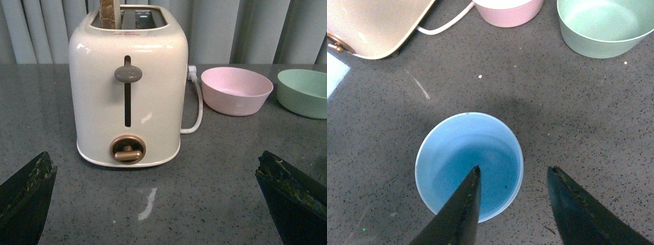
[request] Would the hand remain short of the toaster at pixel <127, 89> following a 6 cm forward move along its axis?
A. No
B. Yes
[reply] B. Yes
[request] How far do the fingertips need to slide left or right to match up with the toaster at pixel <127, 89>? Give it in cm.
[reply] Left by 1.0 cm.
